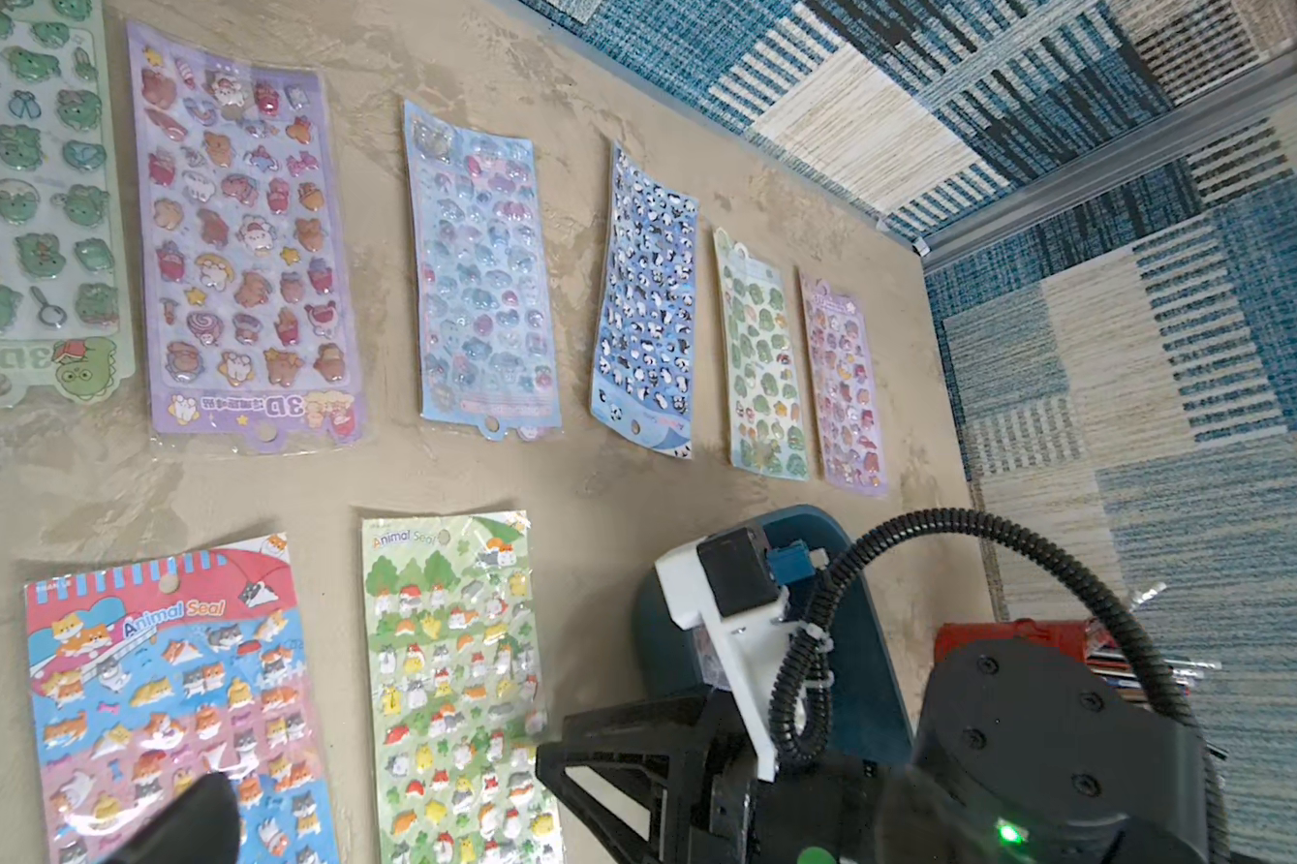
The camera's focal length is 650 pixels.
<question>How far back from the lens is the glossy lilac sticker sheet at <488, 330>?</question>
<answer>About 395 mm.</answer>
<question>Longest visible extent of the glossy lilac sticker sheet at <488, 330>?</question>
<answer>About 196 mm.</answer>
